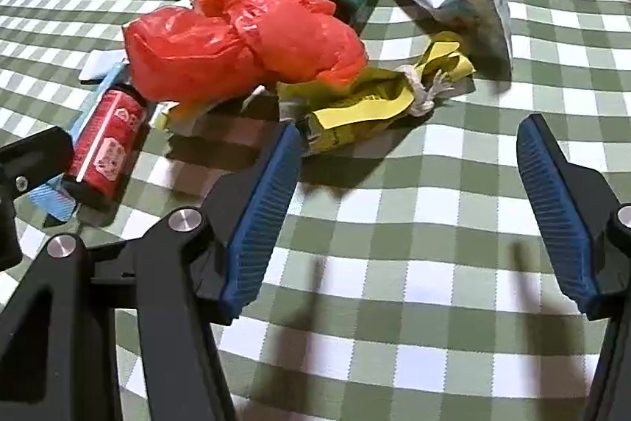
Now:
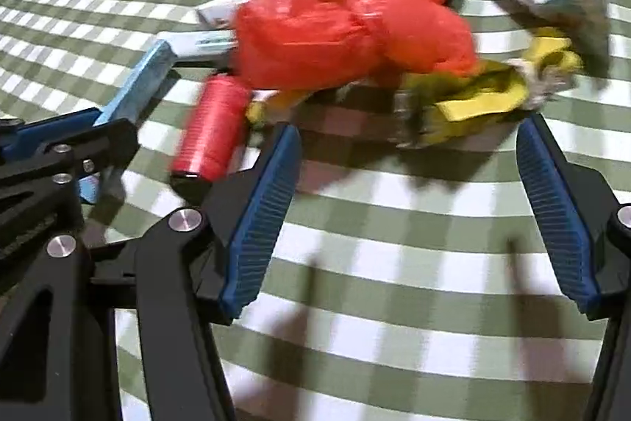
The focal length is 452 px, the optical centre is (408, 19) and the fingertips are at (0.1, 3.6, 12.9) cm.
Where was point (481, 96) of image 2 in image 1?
[363, 104]
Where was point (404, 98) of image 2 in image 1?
[288, 107]
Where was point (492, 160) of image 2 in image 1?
[380, 167]
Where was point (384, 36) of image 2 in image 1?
[260, 48]
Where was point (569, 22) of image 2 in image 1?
[467, 25]
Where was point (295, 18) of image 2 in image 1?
[179, 34]
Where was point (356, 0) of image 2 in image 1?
[238, 14]
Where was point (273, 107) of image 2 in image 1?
[175, 119]
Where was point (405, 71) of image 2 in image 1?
[282, 81]
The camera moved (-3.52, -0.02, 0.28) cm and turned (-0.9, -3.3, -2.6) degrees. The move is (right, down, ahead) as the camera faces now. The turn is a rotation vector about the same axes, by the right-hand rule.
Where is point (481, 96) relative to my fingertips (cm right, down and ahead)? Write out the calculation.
In image 1: (363, 104)
Lens distortion: small
With the camera's turn undone = (363, 104) rotated by (0.9, 3.3, 2.6) degrees = (386, 95)
Shift in x = 386 − 481 = -95 px
Pixels from centre = 386 − 408 = -22 px
Depth = (focal length × move right − pixels from centre × move ahead) ÷ shift = (452 × (-3.52) − (-22) × 0.28) ÷ (-95) = (-1591.04 − (-6.16)) ÷ (-95) = -1584.88 ÷ (-95) = 16.7 cm
Right of the camera = (x − centre x) × depth ÷ focal length = (481 − 408) × 16.7 ÷ 452 = 2.7 cm
Down from the camera = (y − centre y) × depth ÷ focal length = (96 − 19) × 16.7 ÷ 452 = 2.8 cm
Offset = (right, down, depth) − fingertips = (2.7, 2.8, 16.7) − (0.1, 3.6, 12.9) = (2.6, -0.8, 3.8) cm
If I closed now, would that point be between the fingertips? no
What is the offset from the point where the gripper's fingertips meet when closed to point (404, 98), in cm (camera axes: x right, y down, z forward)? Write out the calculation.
In image 1: (288, 107)
Lens distortion: small
With the camera's turn undone = (288, 107) rotated by (0.9, 3.3, 2.6) degrees = (312, 94)
Shift in x = 312 − 404 = -92 px
Pixels from centre = 312 − 408 = -96 px
Depth = (focal length × move right − pixels from centre × move ahead) ÷ shift = (452 × (-3.52) − (-96) × 0.28) ÷ (-92) = (-1591.04 − (-26.88)) ÷ (-92) = -1564.16 ÷ (-92) = 17.0 cm
Right of the camera = (x − centre x) × depth ÷ focal length = (404 − 408) × 17.0 ÷ 452 = -0.2 cm
Down from the camera = (y − centre y) × depth ÷ focal length = (98 − 19) × 17.0 ÷ 452 = 3.0 cm
Offset = (right, down, depth) − fingertips = (-0.2, 3.0, 17.0) − (0.1, 3.6, 12.9) = (-0.3, -0.6, 4.1) cm
If I closed now, would that point be between the fingertips? no
